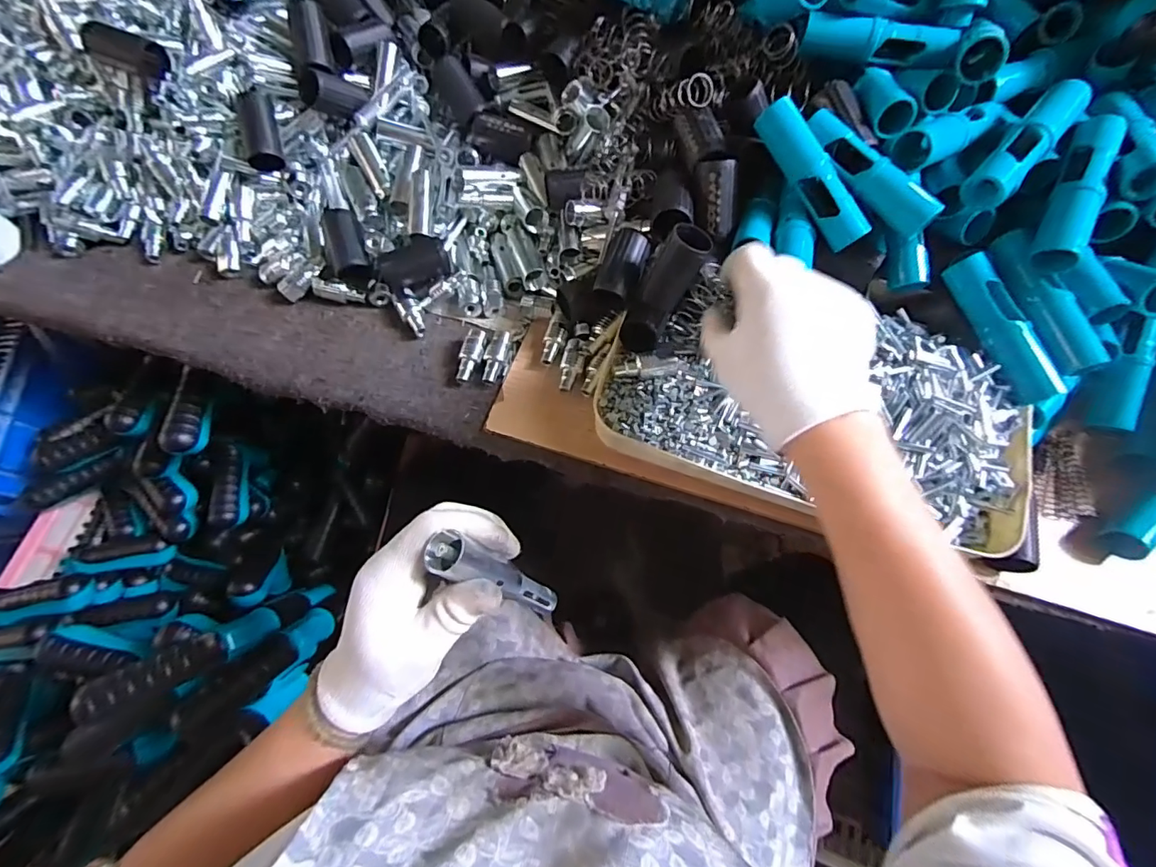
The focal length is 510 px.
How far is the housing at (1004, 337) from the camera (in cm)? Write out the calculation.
Edges: (960, 260), (1045, 401)
Actual size ≈ 12.5 cm
Size in the image = sqrt((1045 - 960)^2 + (401 - 260)^2) = 165 px
Distance from the camera = focal length * actual size / size in the image = 510 * 12.5 / 165 = 38.6 cm
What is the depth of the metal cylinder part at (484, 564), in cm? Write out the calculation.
Edges: (424, 546), (557, 603)
Actual size ≈ 9.0 cm
Size in the image = sqrt((557 - 424)^2 + (603 - 546)^2) = 145 px
Distance from the camera = focal length * actual size / size in the image = 510 * 9.0 / 145 = 31.7 cm
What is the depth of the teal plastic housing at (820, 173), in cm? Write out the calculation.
Edges: (768, 106), (856, 241)
Actual size ≈ 12.4 cm
Size in the image = sqrt((856 - 768)^2 + (241 - 106)^2) = 161 px
Distance from the camera = focal length * actual size / size in the image = 510 * 12.4 / 161 = 39.3 cm
